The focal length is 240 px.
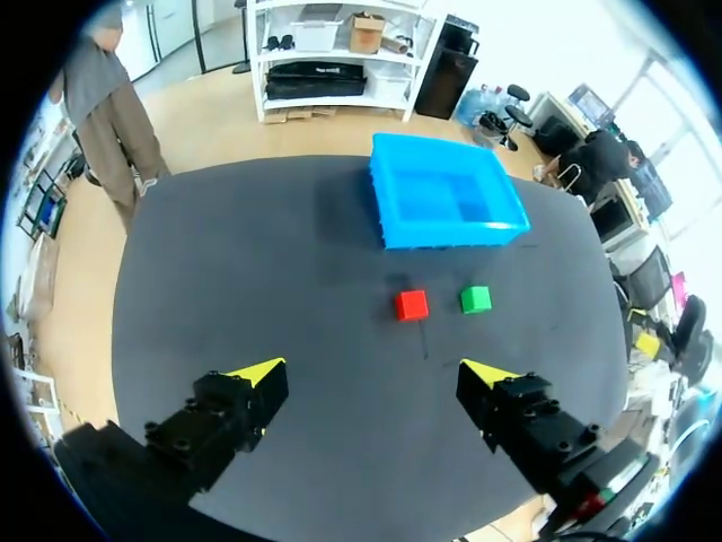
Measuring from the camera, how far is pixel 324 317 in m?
0.275

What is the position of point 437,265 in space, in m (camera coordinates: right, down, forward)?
(0.092, -0.014, 0.325)

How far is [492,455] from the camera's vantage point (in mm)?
237

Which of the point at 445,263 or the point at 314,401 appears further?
the point at 445,263

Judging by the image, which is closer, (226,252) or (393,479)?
(393,479)

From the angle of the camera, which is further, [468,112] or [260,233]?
[468,112]

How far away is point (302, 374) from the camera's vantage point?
0.246 meters

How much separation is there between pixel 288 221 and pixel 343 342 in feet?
0.591

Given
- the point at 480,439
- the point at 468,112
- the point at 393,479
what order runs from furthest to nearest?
1. the point at 468,112
2. the point at 480,439
3. the point at 393,479

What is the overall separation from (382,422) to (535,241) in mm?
422

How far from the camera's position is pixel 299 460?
0.205m

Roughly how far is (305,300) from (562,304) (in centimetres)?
46.0

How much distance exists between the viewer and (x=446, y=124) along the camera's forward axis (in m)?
1.641

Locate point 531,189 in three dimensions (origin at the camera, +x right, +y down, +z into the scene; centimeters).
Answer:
(38.7, -21.1, 45.1)

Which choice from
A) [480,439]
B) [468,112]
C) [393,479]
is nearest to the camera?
[393,479]

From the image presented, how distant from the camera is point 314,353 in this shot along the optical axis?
0.257 metres

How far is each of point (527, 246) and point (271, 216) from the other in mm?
444

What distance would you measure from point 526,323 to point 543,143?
274.6cm

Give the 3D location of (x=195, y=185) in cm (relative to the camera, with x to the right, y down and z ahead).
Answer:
(-29.9, -15.4, 30.0)

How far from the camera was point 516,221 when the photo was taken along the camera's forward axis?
321 mm

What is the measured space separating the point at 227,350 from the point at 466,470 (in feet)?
1.158

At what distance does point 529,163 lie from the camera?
5.814 ft

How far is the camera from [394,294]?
11.83 inches
